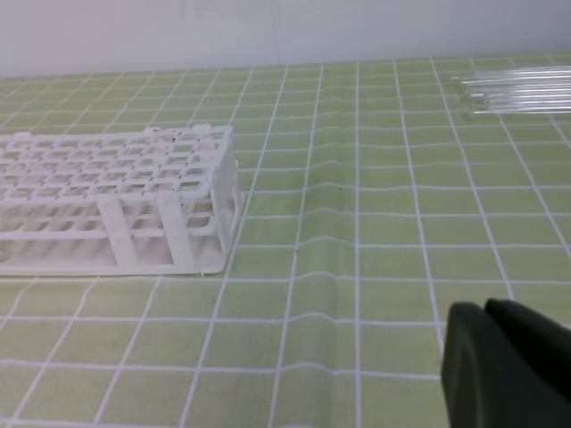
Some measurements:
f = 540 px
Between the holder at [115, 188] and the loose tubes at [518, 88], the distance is 47 cm.
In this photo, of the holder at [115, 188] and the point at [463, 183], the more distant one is the point at [463, 183].
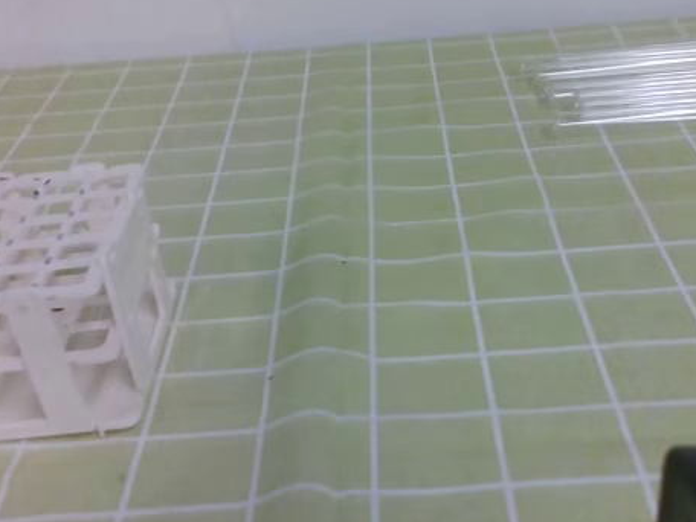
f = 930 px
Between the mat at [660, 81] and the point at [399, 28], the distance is 22 cm.
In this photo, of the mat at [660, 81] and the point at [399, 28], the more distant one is the point at [399, 28].
